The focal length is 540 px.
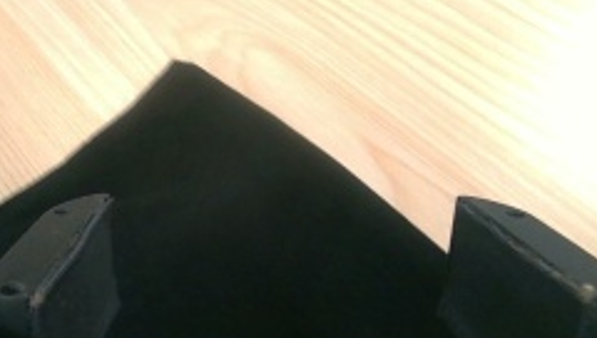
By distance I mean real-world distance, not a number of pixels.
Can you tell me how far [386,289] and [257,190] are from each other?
2.19 inches

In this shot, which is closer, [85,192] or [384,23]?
[85,192]

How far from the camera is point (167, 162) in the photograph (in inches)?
7.73

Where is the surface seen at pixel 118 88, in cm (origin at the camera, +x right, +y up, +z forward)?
(-7.5, 3.4, 21.8)

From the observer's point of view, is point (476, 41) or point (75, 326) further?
point (476, 41)

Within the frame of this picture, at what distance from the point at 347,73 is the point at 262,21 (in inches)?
1.88

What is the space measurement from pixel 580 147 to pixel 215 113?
0.448 ft

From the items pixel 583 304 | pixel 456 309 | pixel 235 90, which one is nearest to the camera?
pixel 583 304

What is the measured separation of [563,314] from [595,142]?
0.161 metres

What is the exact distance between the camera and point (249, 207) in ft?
0.607

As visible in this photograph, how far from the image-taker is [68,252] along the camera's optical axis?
0.074 meters

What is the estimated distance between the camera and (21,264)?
0.069 meters

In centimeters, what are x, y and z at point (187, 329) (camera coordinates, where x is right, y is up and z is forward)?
(-3.1, -4.5, 14.8)

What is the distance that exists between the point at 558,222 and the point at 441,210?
38 mm

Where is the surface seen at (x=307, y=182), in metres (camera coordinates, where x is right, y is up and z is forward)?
(0.003, -0.005, 0.193)

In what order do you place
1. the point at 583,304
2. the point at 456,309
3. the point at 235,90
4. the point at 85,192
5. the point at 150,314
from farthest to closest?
the point at 235,90, the point at 85,192, the point at 150,314, the point at 456,309, the point at 583,304

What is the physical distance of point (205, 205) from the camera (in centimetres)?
18.4

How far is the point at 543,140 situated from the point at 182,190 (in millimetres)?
135

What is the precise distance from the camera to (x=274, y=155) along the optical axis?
200 millimetres

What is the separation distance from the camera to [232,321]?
150 millimetres

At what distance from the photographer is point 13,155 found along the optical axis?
0.644ft

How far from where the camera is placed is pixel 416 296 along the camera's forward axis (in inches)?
6.35
